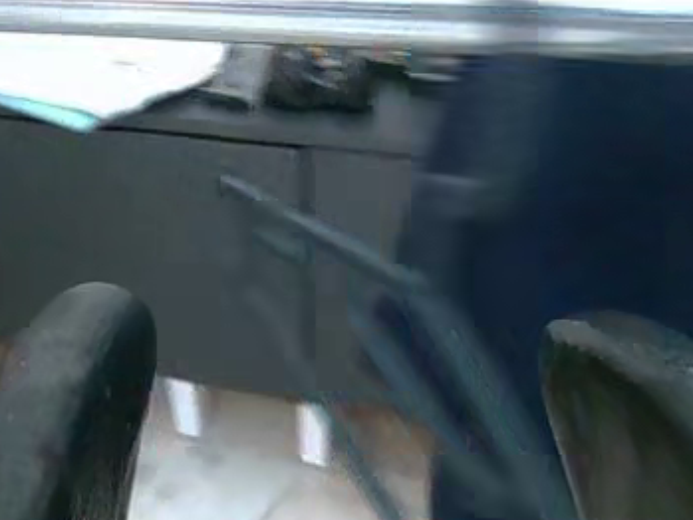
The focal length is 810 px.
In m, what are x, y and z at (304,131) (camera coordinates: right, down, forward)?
(-0.039, -0.115, 0.733)

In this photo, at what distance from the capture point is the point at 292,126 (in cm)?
73.7

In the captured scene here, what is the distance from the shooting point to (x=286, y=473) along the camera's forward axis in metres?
1.077

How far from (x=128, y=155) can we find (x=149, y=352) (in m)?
0.713

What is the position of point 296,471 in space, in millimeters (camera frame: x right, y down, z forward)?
(-68, 288, 1081)

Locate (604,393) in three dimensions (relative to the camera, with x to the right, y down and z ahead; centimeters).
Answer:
(2.7, 1.4, 8.6)

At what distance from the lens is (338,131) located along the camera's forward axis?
729 millimetres

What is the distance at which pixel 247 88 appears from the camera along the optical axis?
768 millimetres

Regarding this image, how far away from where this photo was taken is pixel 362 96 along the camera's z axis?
2.497ft

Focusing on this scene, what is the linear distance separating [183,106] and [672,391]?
28.86 inches

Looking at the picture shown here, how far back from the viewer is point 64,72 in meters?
0.755

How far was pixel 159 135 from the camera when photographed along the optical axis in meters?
0.757

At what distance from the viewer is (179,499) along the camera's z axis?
103.7 cm

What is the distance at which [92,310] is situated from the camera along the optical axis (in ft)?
0.287
